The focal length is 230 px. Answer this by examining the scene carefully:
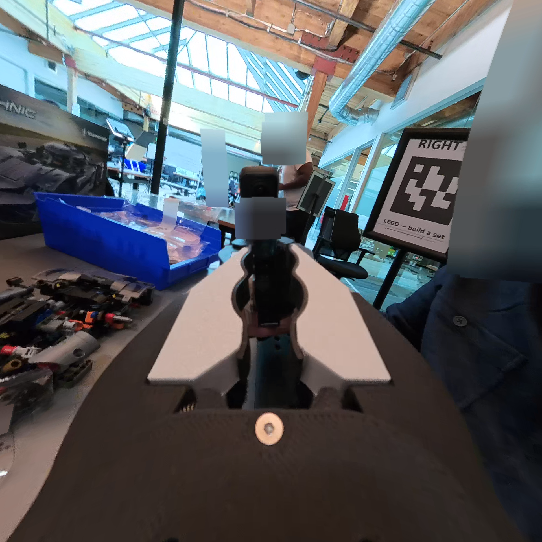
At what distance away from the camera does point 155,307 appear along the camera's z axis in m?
0.367

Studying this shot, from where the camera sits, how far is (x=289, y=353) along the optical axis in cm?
32.0

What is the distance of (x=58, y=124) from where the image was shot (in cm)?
46.9

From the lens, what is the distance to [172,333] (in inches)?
3.00

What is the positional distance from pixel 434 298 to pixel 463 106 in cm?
412.6

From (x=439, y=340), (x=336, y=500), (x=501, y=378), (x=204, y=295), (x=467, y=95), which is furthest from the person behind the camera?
(x=467, y=95)

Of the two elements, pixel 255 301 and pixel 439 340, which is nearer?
pixel 255 301

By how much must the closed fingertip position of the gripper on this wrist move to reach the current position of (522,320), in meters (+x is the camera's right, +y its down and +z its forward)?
(0.251, 0.065, 0.076)

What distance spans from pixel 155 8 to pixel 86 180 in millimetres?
4504

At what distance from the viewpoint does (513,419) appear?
203 mm

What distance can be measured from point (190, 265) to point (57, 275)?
0.199 metres

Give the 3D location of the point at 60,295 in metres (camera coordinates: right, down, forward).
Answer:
(-0.253, 0.030, 0.273)

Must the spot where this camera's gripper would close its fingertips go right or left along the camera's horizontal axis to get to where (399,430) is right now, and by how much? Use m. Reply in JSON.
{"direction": "right", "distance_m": 0.029}

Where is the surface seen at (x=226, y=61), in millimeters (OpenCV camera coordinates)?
(-977, -4572, 4966)

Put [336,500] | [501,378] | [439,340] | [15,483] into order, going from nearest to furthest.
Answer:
1. [336,500]
2. [15,483]
3. [501,378]
4. [439,340]

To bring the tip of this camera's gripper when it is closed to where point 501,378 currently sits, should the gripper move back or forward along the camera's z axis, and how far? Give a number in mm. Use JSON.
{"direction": "forward", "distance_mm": 68}

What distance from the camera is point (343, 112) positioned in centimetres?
399.4

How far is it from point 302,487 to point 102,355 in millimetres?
294

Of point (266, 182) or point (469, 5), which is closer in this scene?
point (266, 182)

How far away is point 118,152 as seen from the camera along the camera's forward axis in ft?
9.471

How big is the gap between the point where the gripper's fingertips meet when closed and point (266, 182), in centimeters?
12.9

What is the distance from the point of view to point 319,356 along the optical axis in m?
0.068

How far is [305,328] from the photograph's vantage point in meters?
0.078

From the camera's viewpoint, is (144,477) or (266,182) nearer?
(144,477)

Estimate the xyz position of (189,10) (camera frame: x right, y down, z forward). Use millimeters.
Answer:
(-1169, -3758, 3274)

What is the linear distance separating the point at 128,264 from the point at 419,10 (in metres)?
2.895

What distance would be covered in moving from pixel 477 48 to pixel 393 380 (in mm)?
3647
